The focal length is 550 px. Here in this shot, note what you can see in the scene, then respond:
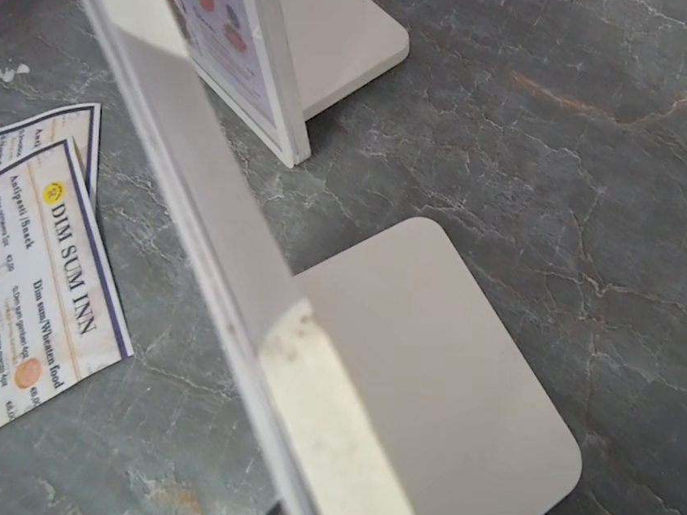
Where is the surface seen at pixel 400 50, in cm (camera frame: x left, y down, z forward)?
(-3.6, -11.7, 32.8)

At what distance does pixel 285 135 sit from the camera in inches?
11.95

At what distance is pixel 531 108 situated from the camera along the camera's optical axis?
11.76 inches

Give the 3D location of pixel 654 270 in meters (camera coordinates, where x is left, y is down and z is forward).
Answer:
(-0.157, 0.007, 0.248)

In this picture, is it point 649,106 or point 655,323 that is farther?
point 649,106

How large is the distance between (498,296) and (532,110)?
0.349 feet

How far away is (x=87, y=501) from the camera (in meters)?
0.305

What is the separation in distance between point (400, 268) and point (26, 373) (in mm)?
194

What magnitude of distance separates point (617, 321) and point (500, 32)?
0.598ft

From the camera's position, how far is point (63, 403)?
1.073ft

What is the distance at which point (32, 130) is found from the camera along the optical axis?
397mm

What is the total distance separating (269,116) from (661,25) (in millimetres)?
235

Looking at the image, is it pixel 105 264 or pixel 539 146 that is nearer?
pixel 539 146

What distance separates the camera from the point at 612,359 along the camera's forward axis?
24.3cm

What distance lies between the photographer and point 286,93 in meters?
0.279

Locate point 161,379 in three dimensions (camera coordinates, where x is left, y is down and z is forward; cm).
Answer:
(8.4, 5.5, 31.4)

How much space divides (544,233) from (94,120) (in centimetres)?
28.1

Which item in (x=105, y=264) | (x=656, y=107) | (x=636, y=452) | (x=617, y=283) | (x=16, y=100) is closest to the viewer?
(x=636, y=452)

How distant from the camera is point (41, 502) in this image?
12.32 inches

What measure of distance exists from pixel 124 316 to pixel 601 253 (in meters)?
0.252

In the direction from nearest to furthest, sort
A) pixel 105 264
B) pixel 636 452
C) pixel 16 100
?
pixel 636 452, pixel 105 264, pixel 16 100

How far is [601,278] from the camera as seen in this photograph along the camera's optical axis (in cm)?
25.6
